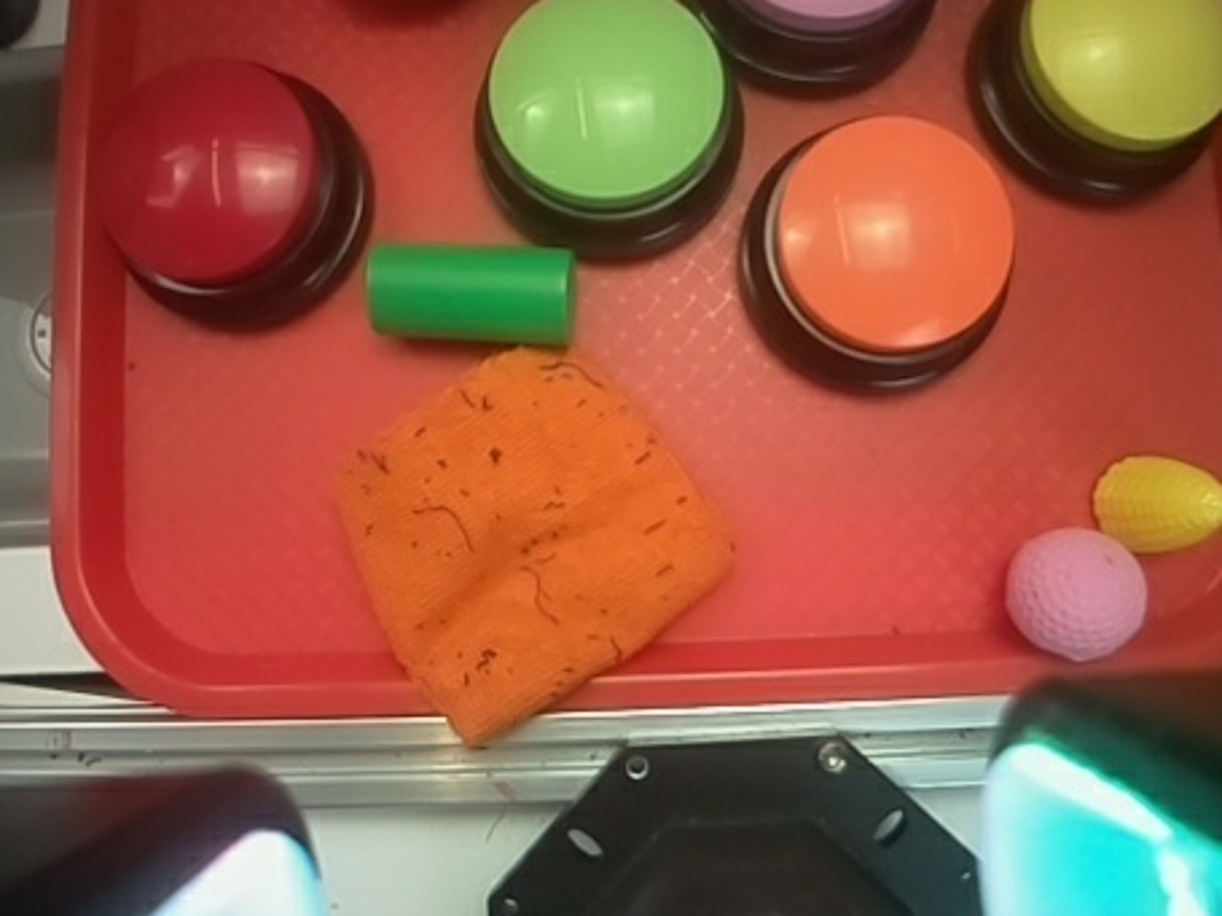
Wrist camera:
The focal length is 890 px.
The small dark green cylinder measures 2.9 cm across.
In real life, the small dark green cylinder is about 6.4 cm long.
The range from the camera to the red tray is 29.2 cm.
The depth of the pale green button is 26.0 cm.
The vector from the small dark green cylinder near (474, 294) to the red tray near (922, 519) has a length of 16.0 cm.
